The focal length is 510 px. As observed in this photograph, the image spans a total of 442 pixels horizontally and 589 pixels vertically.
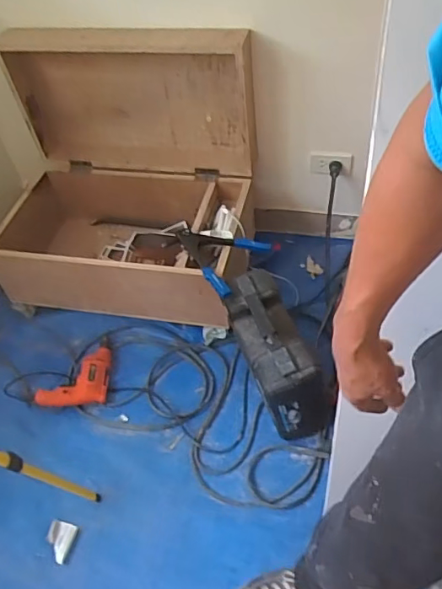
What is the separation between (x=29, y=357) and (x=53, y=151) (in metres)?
0.619

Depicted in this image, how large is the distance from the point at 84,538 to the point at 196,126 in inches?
43.18

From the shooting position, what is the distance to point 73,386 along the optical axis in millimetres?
1334

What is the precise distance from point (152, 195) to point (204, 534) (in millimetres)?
944

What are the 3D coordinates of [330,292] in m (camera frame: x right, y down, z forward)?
(0.336, -0.006, 1.562)

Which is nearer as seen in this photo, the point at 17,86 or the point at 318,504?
the point at 318,504

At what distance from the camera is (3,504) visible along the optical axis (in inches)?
47.35

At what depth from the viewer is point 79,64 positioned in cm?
132.3

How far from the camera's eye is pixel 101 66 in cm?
132.7

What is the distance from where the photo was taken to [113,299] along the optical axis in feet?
4.587

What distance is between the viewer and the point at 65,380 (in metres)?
1.388

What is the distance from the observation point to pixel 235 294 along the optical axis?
1207mm

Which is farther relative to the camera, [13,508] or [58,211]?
[58,211]

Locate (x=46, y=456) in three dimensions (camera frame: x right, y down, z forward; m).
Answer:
(-0.431, 0.400, 1.281)

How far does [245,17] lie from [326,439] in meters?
1.087

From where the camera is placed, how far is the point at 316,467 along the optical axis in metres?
1.225

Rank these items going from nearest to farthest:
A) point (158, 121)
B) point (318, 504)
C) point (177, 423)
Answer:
point (318, 504) < point (177, 423) < point (158, 121)

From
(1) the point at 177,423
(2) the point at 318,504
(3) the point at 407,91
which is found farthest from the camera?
(1) the point at 177,423

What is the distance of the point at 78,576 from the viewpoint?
111.7 centimetres

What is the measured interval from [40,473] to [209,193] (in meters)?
0.815

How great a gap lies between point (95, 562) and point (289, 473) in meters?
0.469

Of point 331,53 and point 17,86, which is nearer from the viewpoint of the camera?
point 331,53

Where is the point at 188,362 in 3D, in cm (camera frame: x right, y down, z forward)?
(-9.0, 18.8, 141.9)
